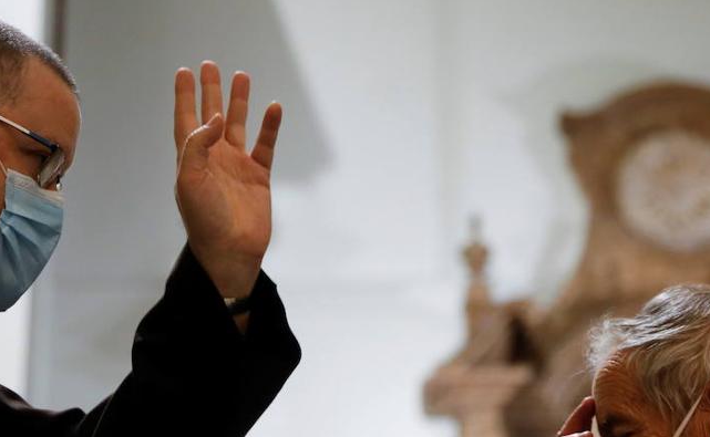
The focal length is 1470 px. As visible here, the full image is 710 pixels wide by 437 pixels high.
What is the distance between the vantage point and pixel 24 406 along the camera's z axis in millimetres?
2716

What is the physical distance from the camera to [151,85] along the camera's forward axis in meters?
7.95

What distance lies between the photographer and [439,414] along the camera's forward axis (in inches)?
290

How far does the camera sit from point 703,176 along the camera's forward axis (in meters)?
7.61

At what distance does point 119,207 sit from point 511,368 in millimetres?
2261

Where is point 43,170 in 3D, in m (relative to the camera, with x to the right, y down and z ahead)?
(-0.51, -0.08, 2.43)

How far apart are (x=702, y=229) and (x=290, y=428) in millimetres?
2357

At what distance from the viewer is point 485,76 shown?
784cm

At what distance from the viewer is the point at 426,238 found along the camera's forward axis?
7.70 m

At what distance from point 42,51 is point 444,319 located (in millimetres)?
5253

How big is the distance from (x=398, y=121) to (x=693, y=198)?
162 centimetres

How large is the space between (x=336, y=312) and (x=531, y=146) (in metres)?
1.35

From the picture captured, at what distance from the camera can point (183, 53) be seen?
26.3 feet

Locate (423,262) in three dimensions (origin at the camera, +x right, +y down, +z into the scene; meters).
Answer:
(0.36, 0.23, 7.68)

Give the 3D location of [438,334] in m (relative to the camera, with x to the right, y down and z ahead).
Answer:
(0.43, 0.60, 7.53)

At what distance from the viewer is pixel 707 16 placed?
795 centimetres

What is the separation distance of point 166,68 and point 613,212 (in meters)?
2.52

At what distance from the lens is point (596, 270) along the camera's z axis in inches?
292
